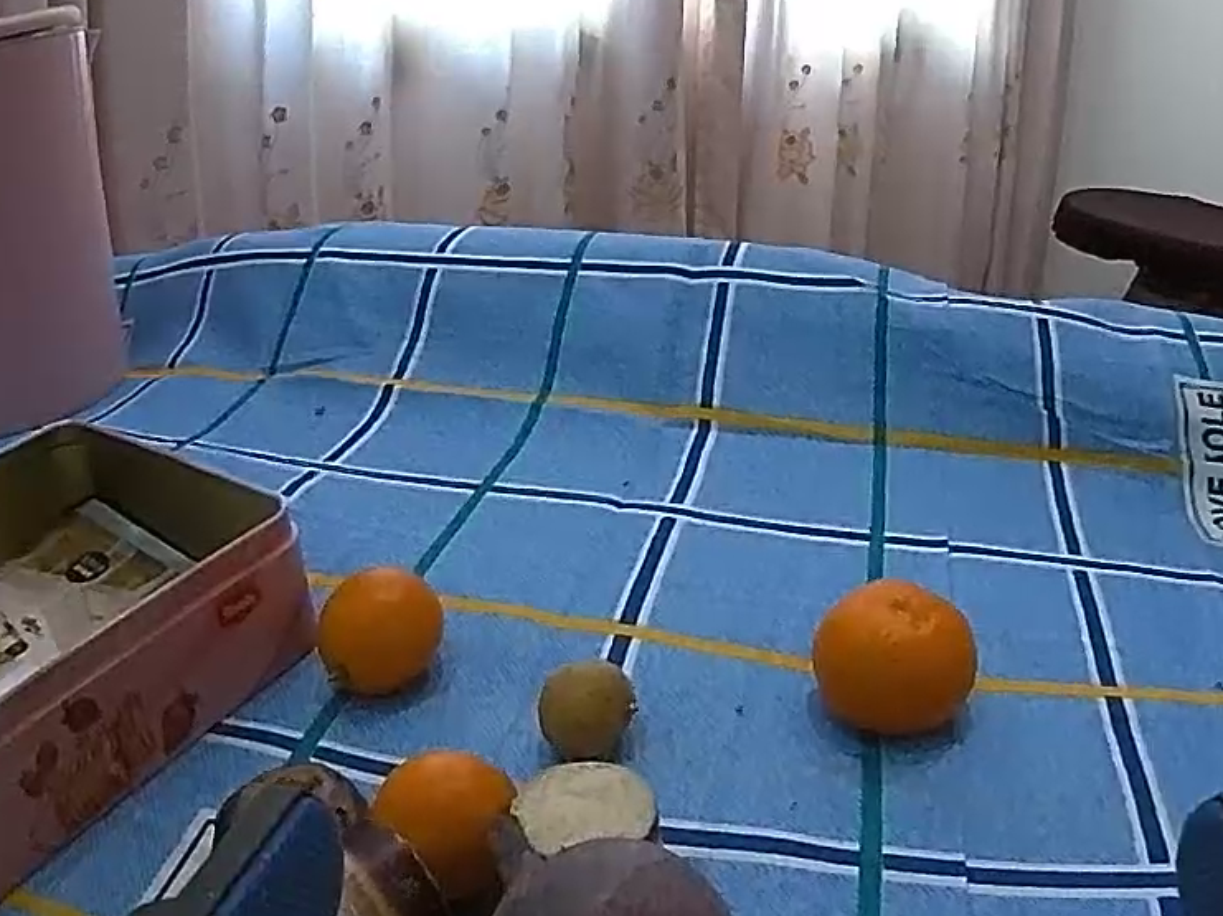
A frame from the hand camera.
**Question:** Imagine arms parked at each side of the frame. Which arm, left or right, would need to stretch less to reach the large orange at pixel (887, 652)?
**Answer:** right

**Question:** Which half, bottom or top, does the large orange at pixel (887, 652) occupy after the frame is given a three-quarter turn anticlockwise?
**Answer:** bottom

